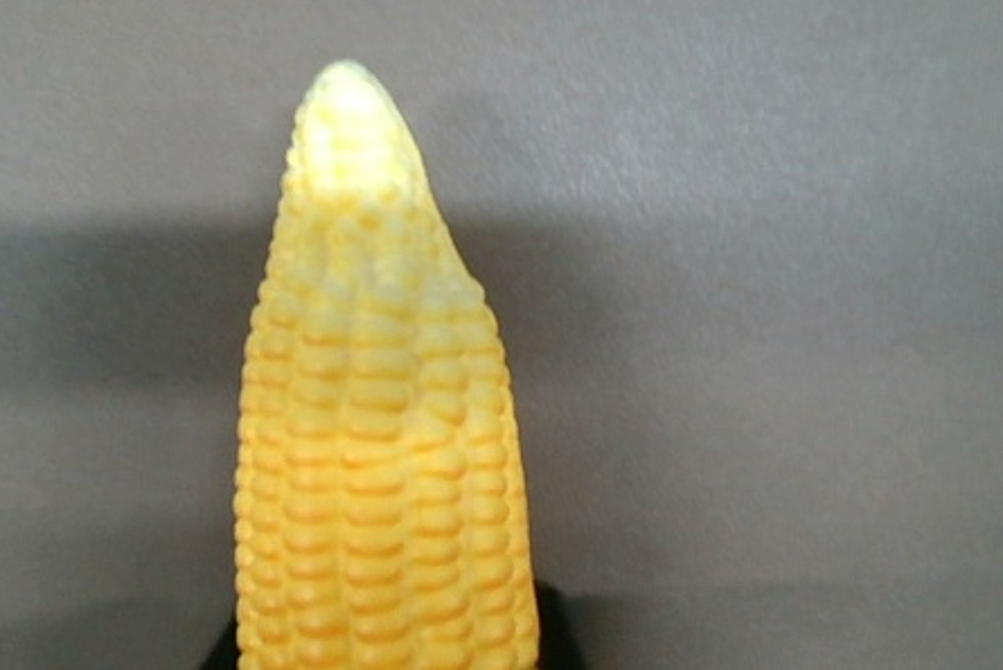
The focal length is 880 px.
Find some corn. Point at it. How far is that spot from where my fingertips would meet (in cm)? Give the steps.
Where the fingertips would meet: at (405, 630), depth ≈ 16.4 cm
Corn: at (384, 569), depth ≈ 11.7 cm
Forward = object depth − fingertip depth = 11.7 − 16.4 = -4.7 cm
Right of the fingertips ≈ 0.0 cm
Down from the fingertips ≈ -2.5 cm
Distance = √(forward² + right² + down²) = √((-4.7)² + 0.0² + (-2.5)²) = 5.3 cm
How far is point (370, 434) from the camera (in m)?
0.118
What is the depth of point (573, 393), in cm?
14.7
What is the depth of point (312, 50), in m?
0.141
